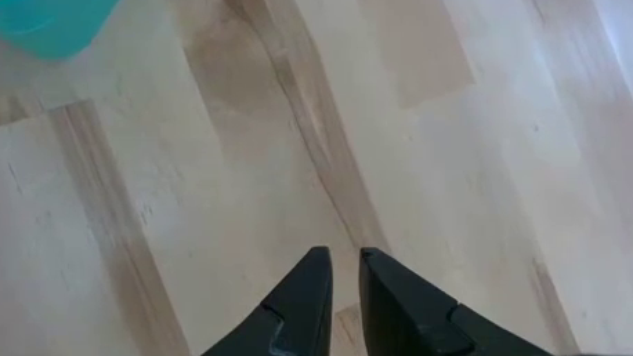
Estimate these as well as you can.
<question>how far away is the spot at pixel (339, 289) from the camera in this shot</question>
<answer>Around 20.6 centimetres.</answer>
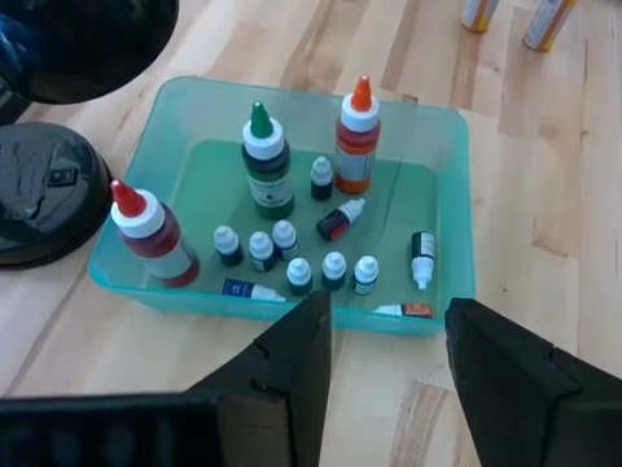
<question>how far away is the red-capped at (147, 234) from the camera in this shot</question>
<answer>Around 26.8 centimetres.</answer>
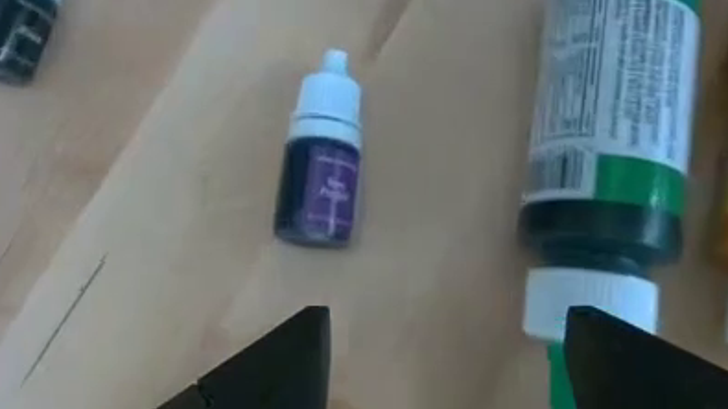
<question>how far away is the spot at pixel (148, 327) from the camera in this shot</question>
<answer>Around 15.2 centimetres.</answer>
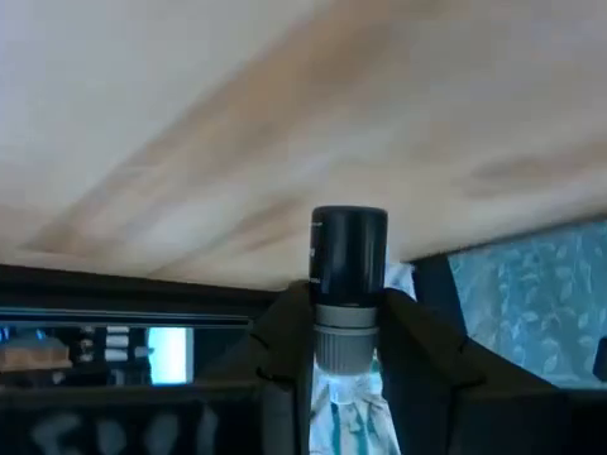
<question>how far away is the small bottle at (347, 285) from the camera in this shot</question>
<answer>Around 9.5 centimetres.</answer>
